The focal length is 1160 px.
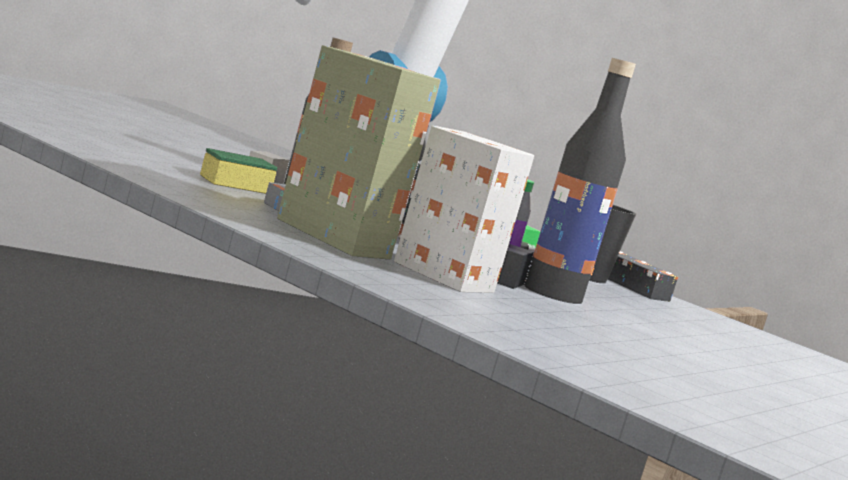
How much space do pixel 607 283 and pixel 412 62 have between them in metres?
0.501

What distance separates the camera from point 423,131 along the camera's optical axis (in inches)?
53.43

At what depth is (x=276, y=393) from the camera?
329.6 cm

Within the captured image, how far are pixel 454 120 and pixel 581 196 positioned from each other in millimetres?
3204

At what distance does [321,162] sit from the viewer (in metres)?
1.392

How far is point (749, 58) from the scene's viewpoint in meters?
5.045

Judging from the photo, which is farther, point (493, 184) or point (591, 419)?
point (493, 184)

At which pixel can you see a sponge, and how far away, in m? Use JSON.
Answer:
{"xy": [237, 171], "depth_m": 1.574}

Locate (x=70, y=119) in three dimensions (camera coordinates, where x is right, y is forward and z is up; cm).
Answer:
(-54.6, 179.1, 18.6)

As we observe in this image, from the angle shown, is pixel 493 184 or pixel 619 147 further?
pixel 619 147

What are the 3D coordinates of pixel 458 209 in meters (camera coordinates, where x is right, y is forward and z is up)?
(0.039, 1.319, 0.035)

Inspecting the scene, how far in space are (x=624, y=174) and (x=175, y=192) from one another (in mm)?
3714

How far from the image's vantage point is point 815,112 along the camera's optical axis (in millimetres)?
5261

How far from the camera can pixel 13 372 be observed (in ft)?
9.524

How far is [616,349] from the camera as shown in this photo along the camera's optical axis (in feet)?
4.069

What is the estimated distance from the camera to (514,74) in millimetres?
4629

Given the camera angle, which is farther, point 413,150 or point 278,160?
point 278,160

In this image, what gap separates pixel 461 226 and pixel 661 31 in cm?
374.9
